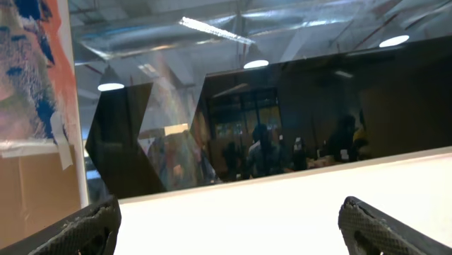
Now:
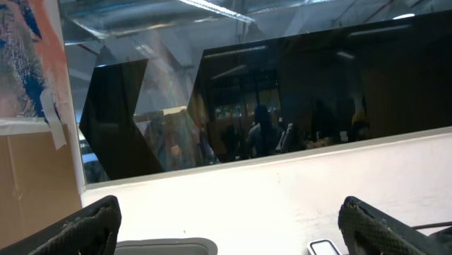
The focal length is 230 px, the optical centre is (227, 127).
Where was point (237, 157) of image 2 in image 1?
[238, 175]
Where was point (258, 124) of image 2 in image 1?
[258, 142]
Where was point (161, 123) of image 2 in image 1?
[163, 143]
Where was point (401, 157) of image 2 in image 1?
[403, 175]
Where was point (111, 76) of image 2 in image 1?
[117, 97]
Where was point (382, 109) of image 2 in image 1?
[382, 127]
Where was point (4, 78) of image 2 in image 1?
[17, 103]
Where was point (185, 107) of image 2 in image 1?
[186, 125]
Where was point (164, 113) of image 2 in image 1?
[166, 132]
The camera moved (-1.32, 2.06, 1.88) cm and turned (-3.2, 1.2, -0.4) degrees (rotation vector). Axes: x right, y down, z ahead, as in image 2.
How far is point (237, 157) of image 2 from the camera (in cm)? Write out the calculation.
Same point in image 1: (238, 175)
Lens distortion: small
Corrected for the turn = (238, 175) rotated by (3.2, -1.2, 0.4) degrees = (233, 162)
Disparity in y = 162 - 157 = 5 px, too small to triangulate
Estimated depth ≈ 84.7 cm
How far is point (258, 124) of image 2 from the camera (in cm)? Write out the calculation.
Same point in image 1: (258, 142)
Lens distortion: small
Corrected for the turn = (258, 142) rotated by (3.2, -1.2, 0.4) degrees = (253, 129)
Disparity in x = 253 - 258 = -5 px, too small to triangulate
Estimated depth ≈ 84.3 cm
